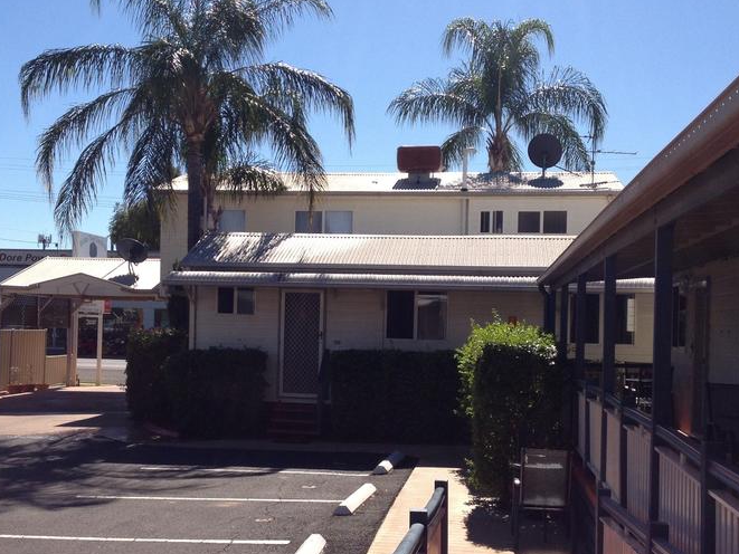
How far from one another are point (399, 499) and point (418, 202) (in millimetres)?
13322

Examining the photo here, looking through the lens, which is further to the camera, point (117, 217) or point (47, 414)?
point (117, 217)

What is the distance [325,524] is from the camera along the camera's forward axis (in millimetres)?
10507

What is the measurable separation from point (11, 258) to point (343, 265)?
1337 inches

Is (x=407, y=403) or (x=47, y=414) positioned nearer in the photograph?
(x=407, y=403)

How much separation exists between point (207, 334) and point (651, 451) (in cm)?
1470

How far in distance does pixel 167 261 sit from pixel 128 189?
13.0ft

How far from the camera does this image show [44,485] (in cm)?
1309

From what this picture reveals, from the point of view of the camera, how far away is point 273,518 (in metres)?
10.9

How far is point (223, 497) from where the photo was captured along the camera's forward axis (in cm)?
1225

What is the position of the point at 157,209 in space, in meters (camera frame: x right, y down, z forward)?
(-4.75, -1.51, 21.12)

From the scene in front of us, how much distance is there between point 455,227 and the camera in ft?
79.7

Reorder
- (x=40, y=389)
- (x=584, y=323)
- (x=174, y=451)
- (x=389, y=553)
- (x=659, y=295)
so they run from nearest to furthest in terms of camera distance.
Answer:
(x=659, y=295) → (x=389, y=553) → (x=584, y=323) → (x=174, y=451) → (x=40, y=389)

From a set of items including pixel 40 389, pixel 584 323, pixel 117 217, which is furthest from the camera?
pixel 117 217

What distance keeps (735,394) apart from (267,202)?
16532 millimetres

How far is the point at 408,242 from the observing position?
2111 centimetres

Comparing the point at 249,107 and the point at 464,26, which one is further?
the point at 464,26

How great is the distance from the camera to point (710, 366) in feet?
43.7

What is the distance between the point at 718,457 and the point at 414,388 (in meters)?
12.8

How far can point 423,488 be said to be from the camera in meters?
12.8

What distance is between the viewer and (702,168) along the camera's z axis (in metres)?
4.92

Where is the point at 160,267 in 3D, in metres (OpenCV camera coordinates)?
(-5.59, -0.25, 25.18)

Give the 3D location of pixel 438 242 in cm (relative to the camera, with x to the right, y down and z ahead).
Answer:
(151, -74, 2095)
